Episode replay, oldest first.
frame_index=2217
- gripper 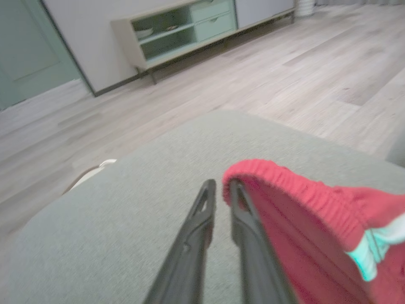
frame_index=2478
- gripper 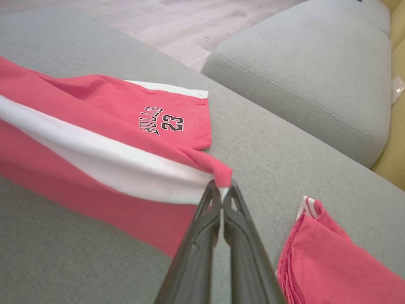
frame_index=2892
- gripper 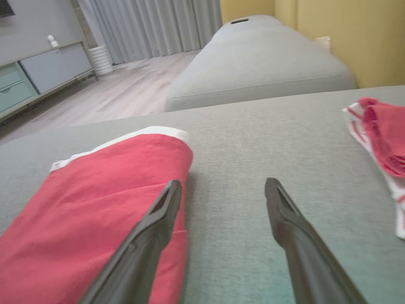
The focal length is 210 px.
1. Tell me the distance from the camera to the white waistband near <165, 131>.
0.20 m
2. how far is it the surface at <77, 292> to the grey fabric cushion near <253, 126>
0.24 m
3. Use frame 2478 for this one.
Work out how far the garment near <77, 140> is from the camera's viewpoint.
0.12 m
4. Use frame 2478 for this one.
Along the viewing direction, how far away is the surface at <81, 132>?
0.12 m
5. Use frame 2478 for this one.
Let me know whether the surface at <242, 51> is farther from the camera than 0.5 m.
yes
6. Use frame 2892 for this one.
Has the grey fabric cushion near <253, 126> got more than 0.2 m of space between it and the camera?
yes
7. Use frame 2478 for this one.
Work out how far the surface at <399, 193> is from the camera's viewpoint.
0.34 m
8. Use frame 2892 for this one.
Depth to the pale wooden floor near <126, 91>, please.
2.21 m
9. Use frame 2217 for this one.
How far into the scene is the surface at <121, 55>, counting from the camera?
1.95 m
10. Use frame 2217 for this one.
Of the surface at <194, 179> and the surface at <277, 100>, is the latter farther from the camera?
yes
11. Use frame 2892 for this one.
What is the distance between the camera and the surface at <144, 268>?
0.07 m
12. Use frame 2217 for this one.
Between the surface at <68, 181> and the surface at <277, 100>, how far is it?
1.18 m
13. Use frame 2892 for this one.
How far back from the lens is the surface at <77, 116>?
1.84 m
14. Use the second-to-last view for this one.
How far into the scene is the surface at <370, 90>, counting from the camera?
0.59 m
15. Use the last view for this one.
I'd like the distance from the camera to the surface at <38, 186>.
0.28 m
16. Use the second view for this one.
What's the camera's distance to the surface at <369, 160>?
0.51 m
